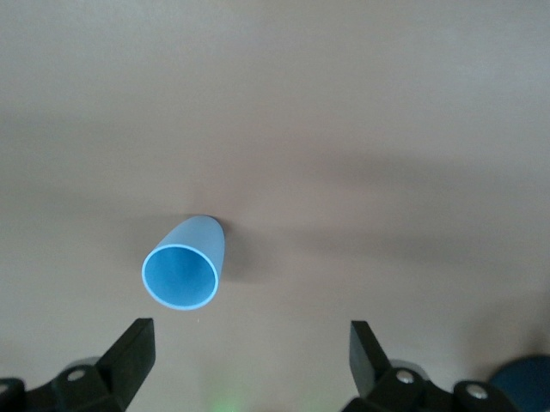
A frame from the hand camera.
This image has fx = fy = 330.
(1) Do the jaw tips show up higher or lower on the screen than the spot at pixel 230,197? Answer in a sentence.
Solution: In the camera image, the jaw tips appear lower than the spot at pixel 230,197.
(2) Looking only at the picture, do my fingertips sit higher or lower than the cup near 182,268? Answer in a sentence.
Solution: In the picture, the fingertips appear lower than the cup near 182,268.
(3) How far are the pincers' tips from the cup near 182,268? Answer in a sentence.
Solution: Right now, the cup near 182,268 is 25.7 cm from the gripper tips.
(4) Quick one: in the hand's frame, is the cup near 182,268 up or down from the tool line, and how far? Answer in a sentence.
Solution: The up/down move of the end effector in its own frame that lines it up with the cup near 182,268 is 4.1 cm down.
